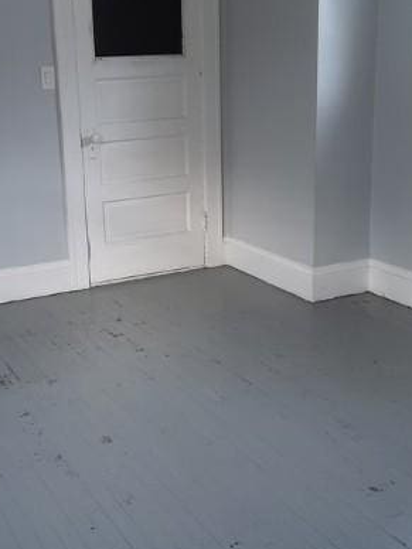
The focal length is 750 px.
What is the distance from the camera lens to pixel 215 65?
4684 mm

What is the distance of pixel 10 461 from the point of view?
8.83 feet

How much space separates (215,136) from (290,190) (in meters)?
0.75

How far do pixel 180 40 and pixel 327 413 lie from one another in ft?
8.40

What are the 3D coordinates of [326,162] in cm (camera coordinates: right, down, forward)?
(65, -61, 411)

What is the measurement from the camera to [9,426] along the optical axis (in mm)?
2943

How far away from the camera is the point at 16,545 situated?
2.24 metres

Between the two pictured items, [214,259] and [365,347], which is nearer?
[365,347]

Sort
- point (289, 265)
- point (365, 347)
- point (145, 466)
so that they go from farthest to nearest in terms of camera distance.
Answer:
point (289, 265) > point (365, 347) > point (145, 466)

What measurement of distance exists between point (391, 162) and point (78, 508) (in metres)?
2.64

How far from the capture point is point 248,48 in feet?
14.7

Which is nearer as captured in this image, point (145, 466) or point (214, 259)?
point (145, 466)

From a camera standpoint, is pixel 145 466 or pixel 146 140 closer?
pixel 145 466

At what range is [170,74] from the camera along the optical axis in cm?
456

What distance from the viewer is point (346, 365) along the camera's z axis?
11.5 ft

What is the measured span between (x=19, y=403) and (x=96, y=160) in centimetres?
181

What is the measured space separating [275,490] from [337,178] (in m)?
2.12

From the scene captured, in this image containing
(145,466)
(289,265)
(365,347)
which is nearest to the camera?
(145,466)

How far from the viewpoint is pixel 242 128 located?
464cm

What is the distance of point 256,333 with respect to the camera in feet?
12.7

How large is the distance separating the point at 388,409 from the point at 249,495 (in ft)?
2.80

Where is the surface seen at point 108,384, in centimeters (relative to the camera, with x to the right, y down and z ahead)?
(-43, 48, 331)

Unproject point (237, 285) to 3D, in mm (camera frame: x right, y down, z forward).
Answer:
(186, 64, 4620)
